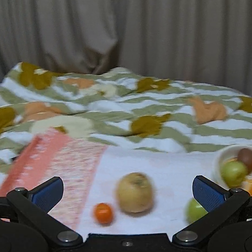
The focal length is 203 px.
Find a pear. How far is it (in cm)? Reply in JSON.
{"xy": [134, 192], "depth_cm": 31.9}
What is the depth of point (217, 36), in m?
1.224
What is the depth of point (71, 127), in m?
0.838
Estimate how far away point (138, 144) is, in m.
0.779
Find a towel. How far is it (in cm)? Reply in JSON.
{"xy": [170, 168], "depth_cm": 43.4}
